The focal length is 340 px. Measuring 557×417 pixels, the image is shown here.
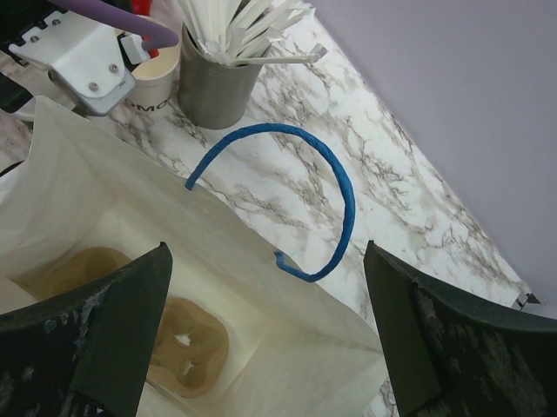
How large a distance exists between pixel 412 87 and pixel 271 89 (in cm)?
24.2

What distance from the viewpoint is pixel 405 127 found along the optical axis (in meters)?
0.644

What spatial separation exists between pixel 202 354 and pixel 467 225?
0.520m

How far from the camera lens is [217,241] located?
28.4 centimetres

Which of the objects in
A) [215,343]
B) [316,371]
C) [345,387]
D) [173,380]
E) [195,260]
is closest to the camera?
[345,387]

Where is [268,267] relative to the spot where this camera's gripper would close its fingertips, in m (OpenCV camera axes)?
(-0.004, 0.025, 0.122)

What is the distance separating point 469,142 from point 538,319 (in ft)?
1.879

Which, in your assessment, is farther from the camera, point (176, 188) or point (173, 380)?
point (173, 380)

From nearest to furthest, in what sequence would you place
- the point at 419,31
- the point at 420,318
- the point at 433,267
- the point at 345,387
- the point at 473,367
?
the point at 473,367 → the point at 420,318 → the point at 345,387 → the point at 419,31 → the point at 433,267

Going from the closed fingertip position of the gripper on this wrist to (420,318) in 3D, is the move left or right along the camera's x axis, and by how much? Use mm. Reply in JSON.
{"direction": "right", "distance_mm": 44}

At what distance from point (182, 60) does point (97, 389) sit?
0.412 m

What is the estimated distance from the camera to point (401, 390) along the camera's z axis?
10.6 cm

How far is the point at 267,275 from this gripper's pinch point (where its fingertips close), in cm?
14.6

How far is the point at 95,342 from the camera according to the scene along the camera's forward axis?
0.089 metres

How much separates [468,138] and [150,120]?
1.657 ft

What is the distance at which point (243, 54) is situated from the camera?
1.240 ft

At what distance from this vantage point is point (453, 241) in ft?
2.032

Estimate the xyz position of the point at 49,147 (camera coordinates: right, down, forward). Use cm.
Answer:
(-14.7, -4.0, 21.4)

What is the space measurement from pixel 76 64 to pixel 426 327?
255 mm

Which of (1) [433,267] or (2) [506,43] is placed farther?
(1) [433,267]

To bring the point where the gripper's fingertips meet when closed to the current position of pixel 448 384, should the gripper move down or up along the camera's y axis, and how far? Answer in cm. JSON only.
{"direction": "down", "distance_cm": 2.0}

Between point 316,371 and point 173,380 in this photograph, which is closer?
point 316,371

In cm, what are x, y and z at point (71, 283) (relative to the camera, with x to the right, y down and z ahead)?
(-23.8, 8.3, 38.5)

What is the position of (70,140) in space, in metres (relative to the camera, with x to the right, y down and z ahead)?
(-0.145, -0.048, 0.233)

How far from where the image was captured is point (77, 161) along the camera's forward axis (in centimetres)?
26.3

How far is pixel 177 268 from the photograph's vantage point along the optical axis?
1.521 ft

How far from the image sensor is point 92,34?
227mm
